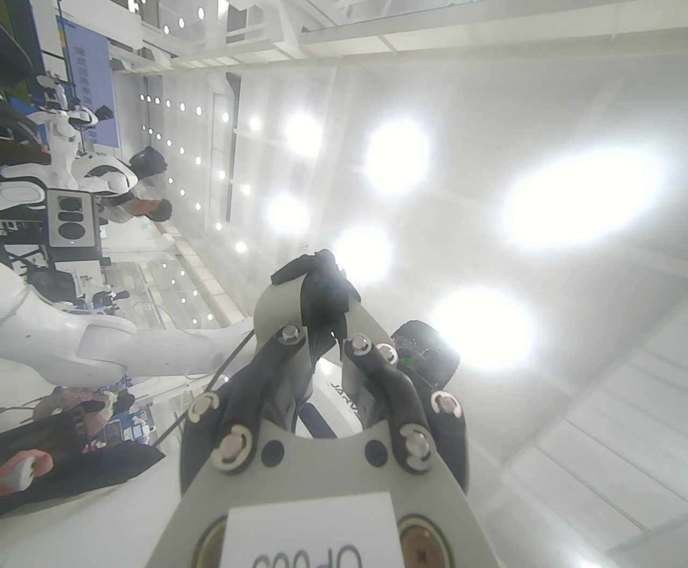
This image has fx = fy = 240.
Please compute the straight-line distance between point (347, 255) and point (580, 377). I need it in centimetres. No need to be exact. about 426 centimetres
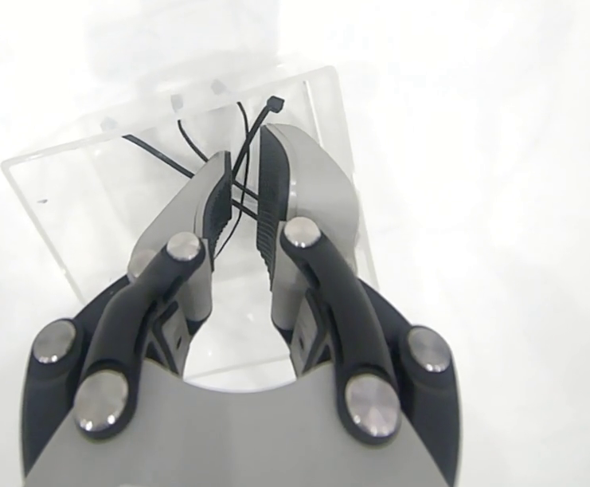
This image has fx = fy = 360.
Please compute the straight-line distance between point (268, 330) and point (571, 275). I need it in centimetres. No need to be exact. about 14 centimetres
